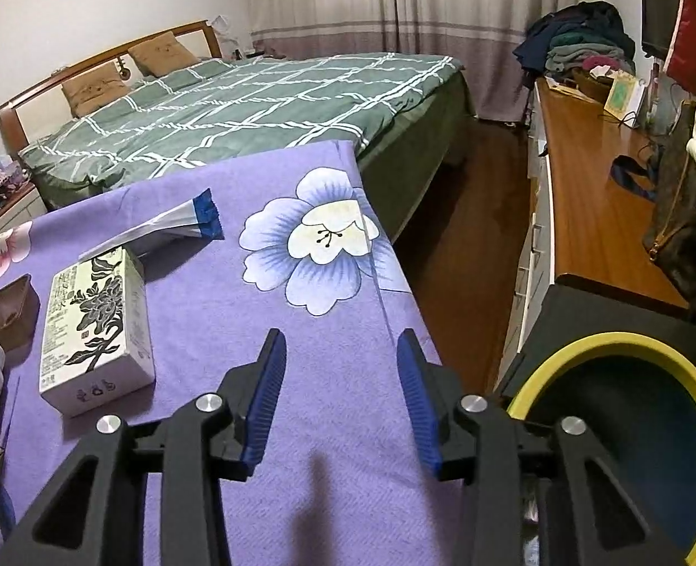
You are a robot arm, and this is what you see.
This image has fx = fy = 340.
### Does the camera see pixel x=116, y=44 at a greater distance than pixel x=522, y=130?
no

### Can you see whether pixel x=211, y=398 or pixel x=243, y=19 is farther from the camera?
pixel x=243, y=19

### Tell me the distance from the viewpoint to pixel x=240, y=45. I need it in m. Round it.
approx. 2.6m

### Please identify which of pixel x=293, y=113 and pixel x=508, y=54 is nearest the camera.
pixel x=293, y=113

### What is the true 3D distance from pixel x=116, y=44 to pixel x=293, y=113, in m? Round it.
approx. 2.0m

